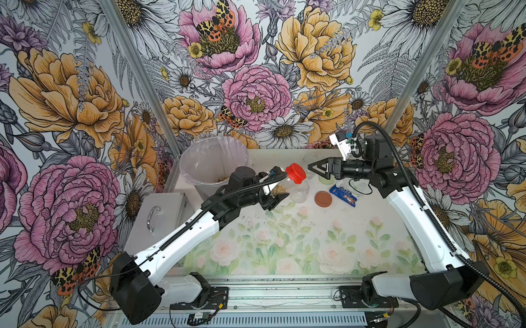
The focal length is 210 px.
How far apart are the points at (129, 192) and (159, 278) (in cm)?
55.1
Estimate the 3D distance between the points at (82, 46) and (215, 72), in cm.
44.2
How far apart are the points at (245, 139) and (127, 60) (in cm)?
62.7
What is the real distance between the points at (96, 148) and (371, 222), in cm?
110.7
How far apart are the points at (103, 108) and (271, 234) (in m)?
0.785
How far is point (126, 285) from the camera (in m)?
0.434
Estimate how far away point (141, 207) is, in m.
0.819
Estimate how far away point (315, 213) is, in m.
0.989
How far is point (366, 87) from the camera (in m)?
0.972
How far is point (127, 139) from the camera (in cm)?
83.2
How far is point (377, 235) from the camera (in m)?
0.908
